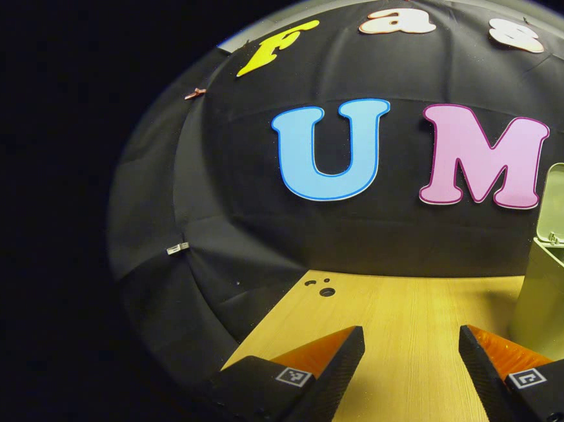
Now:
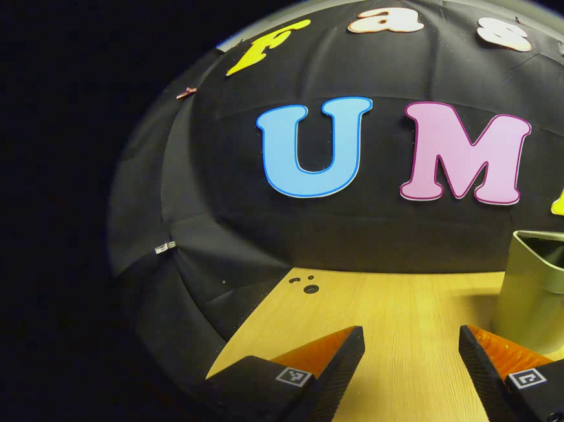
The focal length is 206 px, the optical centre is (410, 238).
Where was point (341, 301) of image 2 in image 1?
[357, 304]
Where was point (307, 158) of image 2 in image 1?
[324, 161]
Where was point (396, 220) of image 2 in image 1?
[415, 223]
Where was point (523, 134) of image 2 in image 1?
[541, 137]
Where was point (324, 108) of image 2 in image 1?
[341, 110]
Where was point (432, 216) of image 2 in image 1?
[451, 220]
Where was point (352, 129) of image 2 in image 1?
[370, 132]
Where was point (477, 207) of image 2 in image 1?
[496, 211]
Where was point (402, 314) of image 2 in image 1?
[420, 319]
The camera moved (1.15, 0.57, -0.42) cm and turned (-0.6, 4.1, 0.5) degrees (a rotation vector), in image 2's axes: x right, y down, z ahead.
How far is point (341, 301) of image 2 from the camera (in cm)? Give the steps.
Same point in image 1: (357, 304)
Lens distortion: too large to triangulate
Estimated depth ~ 55.6 cm
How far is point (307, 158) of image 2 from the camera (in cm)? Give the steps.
Same point in image 1: (324, 161)
Lens distortion: too large to triangulate
Estimated depth ~ 45.6 cm
